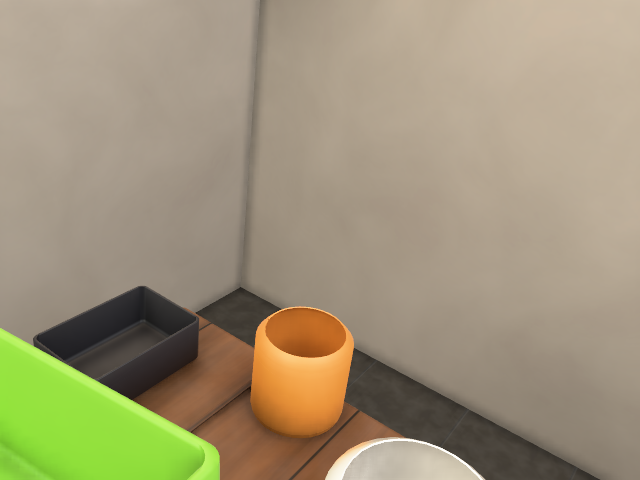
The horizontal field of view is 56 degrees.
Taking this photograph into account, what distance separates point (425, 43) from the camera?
1.411 m

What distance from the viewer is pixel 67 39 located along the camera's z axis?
1.230m

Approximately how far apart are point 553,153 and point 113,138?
997 mm

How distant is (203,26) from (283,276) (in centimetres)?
79.9

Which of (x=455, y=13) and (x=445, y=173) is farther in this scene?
(x=445, y=173)

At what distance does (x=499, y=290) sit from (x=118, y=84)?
1031mm

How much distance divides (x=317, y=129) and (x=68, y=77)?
0.662 meters

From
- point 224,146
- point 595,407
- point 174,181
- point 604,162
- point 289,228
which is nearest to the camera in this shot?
point 604,162

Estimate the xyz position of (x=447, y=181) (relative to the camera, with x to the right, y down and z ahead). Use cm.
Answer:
(31.4, -14.4, 149.5)

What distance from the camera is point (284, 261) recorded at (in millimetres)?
1919

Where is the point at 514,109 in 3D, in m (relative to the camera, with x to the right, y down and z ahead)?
(0.430, -0.289, 1.341)

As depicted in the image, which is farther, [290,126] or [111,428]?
[290,126]

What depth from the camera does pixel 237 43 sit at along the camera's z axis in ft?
5.362

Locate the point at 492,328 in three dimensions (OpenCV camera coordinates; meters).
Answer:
(0.443, 0.227, 1.557)

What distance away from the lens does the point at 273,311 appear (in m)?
1.982

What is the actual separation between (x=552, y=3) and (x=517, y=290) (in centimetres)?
65.4

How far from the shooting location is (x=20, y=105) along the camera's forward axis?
1200 millimetres

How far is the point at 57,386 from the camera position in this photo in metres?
0.406

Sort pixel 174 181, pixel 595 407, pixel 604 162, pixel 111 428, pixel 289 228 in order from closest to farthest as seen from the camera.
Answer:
pixel 111 428 → pixel 604 162 → pixel 595 407 → pixel 174 181 → pixel 289 228

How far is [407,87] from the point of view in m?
1.474

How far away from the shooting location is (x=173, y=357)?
592 mm

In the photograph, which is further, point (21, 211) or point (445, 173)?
point (445, 173)

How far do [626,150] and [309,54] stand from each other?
813 millimetres
